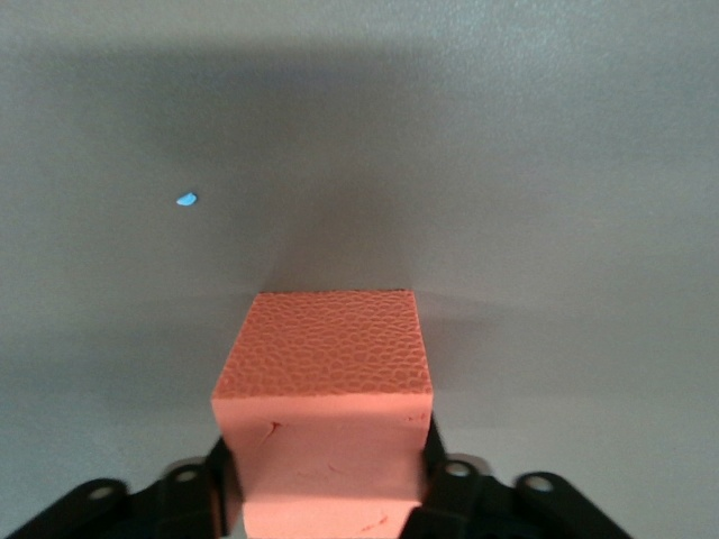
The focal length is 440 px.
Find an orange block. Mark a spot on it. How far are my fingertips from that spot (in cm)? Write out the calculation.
Where the fingertips would meet: at (333, 429), depth ≈ 16.4 cm
Orange block: at (322, 393), depth ≈ 11.9 cm
Ahead = object depth − fingertip depth = 11.9 − 16.4 = -4.5 cm
Right of the fingertips ≈ 0.0 cm
Down from the fingertips ≈ -2.6 cm
Straight-line distance = √(ahead² + right² + down²) = √((-4.5)² + 0.0² + (-2.6)²) = 5.2 cm
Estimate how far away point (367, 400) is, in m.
0.12
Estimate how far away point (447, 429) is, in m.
0.20
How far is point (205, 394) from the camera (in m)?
0.20
